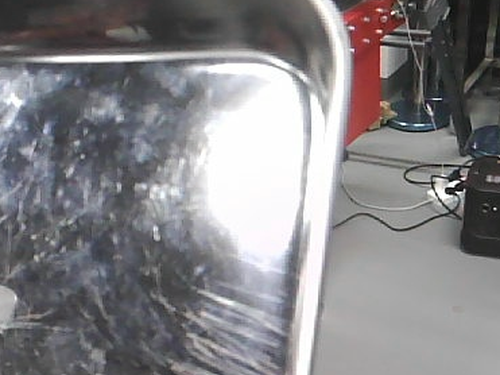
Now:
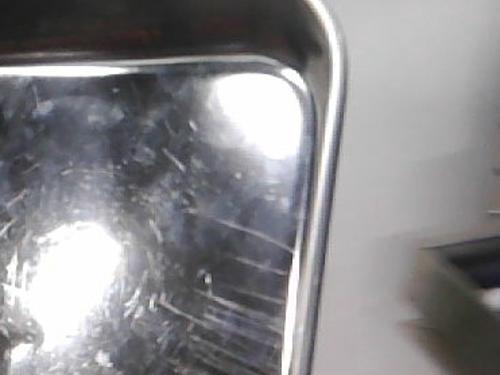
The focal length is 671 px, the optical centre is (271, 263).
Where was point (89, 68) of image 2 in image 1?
[86, 55]
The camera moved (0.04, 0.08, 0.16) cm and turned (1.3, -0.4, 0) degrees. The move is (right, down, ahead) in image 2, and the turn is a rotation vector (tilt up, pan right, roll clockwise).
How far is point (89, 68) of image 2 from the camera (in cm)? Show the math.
Same point in image 1: (86, 55)
Lens distortion: small
Corrected for the turn = (86, 55) rotated by (-1.3, 0.4, 0) degrees = (92, 72)
Disparity in y = 72 - 68 = 4 px, too small to triangulate
Depth: about 17.1 cm
